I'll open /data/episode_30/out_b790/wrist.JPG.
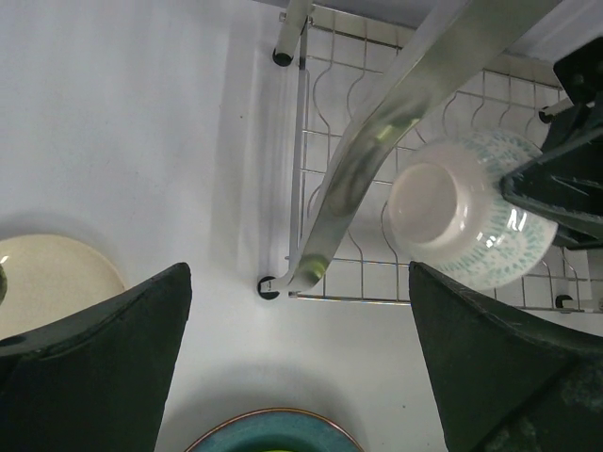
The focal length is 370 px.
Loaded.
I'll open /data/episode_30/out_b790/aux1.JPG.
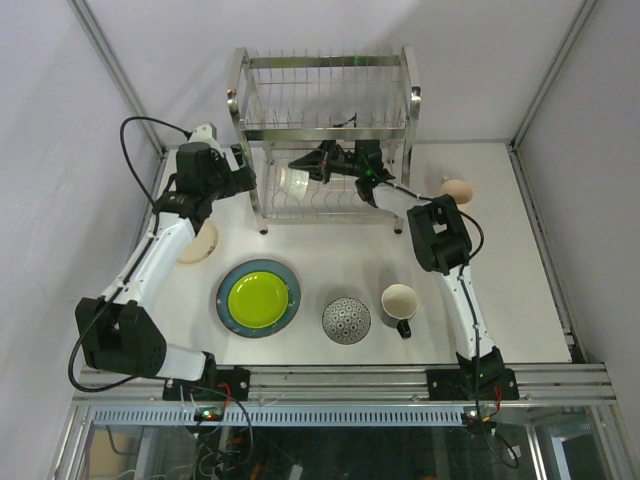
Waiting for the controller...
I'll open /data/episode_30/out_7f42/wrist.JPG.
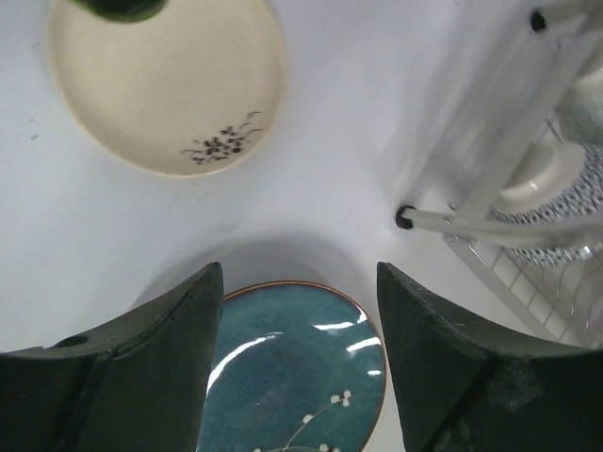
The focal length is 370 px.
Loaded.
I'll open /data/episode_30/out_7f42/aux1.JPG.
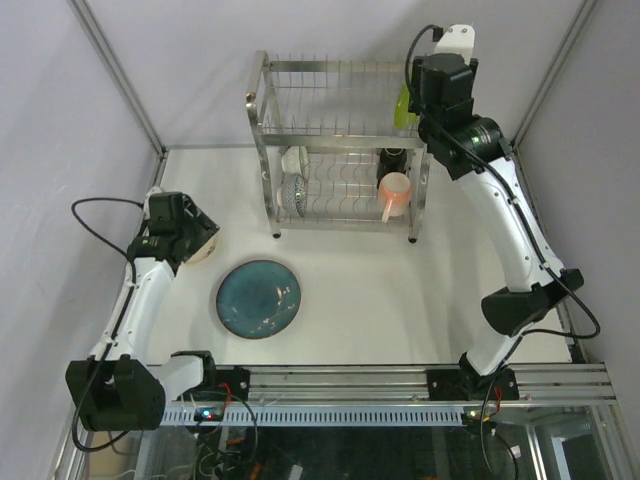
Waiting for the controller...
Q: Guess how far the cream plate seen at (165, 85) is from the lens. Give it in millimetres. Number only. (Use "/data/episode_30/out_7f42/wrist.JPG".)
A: 257
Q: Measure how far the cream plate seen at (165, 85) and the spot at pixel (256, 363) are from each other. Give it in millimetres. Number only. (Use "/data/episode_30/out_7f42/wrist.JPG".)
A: 228
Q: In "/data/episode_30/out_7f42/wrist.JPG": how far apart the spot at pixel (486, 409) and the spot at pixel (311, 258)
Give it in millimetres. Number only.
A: 263
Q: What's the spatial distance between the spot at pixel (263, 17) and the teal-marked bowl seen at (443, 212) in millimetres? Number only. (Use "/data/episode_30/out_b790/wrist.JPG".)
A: 350
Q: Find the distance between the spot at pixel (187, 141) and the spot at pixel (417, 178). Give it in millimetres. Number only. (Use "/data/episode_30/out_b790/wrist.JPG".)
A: 251
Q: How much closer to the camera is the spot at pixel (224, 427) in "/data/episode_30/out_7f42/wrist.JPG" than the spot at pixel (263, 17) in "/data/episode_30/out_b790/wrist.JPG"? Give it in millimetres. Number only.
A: 130
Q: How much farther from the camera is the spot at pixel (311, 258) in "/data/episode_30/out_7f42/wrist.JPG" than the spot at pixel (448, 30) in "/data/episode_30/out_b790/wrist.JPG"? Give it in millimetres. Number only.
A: 238
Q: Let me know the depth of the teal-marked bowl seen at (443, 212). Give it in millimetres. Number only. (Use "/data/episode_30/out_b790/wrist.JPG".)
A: 213
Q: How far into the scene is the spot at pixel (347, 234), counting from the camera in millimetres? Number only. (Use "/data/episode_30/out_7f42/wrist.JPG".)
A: 335
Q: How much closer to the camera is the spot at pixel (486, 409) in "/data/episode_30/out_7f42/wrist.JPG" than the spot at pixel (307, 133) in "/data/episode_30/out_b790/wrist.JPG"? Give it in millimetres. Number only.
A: 355
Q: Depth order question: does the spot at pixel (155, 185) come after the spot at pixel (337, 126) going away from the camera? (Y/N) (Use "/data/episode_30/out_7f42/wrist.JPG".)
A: N
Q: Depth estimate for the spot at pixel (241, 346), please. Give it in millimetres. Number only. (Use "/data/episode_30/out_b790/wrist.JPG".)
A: 357
